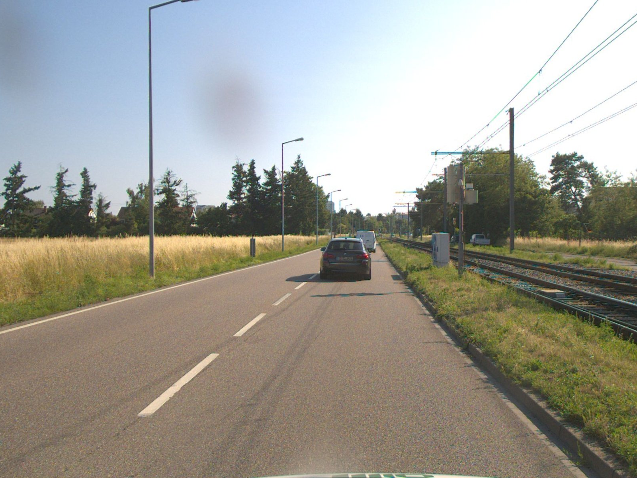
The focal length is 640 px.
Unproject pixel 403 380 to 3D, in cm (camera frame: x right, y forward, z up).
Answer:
(94, 708, -149)

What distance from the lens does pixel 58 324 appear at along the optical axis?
11399mm

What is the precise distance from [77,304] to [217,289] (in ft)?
18.3

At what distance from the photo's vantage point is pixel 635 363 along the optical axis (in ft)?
20.9

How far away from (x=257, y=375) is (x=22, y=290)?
9783 mm

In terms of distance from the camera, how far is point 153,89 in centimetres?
2062

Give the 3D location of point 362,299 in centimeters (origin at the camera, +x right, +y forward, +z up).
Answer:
(110, 1616, -146)

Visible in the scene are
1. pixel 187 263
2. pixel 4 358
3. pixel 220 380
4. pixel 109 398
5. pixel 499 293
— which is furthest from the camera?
pixel 187 263

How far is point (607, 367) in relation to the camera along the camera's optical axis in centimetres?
616

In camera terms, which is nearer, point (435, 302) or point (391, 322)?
point (391, 322)

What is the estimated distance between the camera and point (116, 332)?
1046cm

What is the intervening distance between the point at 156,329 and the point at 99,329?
3.00 feet

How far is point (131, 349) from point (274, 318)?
377cm

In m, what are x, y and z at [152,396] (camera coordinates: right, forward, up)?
(-1.59, 6.25, -1.44)

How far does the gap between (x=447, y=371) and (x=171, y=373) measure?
318 cm

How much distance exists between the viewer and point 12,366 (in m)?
7.80

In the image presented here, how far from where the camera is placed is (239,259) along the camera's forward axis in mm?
34791

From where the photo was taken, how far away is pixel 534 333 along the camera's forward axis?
28.3ft

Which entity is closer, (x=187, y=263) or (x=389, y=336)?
(x=389, y=336)

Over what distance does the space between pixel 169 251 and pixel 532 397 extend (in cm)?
2177

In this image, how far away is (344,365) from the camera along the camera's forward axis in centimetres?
786

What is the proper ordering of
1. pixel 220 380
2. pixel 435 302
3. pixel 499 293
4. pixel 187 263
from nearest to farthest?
pixel 220 380 → pixel 499 293 → pixel 435 302 → pixel 187 263

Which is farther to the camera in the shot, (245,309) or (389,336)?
(245,309)
